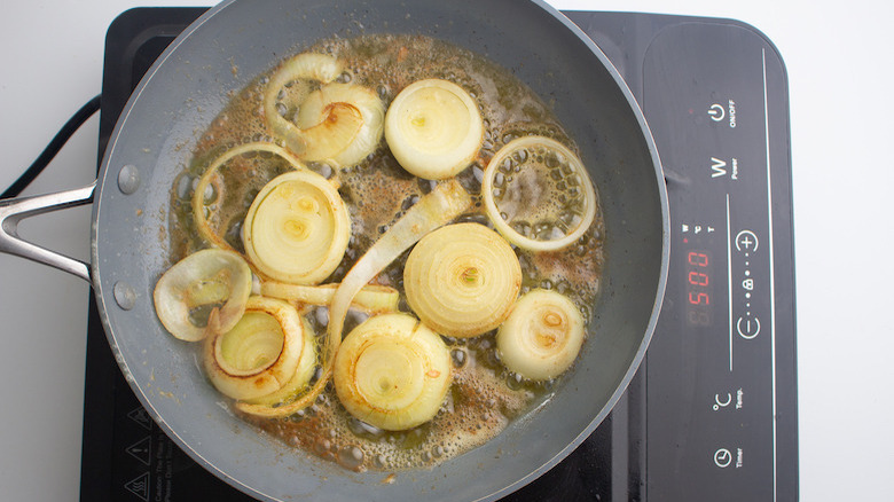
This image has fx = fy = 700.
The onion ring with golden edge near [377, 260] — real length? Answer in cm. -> 13.9 cm
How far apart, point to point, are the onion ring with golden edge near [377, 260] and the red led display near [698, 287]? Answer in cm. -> 16.7 cm
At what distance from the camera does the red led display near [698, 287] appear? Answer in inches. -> 14.2 in
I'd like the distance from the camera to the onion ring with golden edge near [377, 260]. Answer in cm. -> 33.9 cm
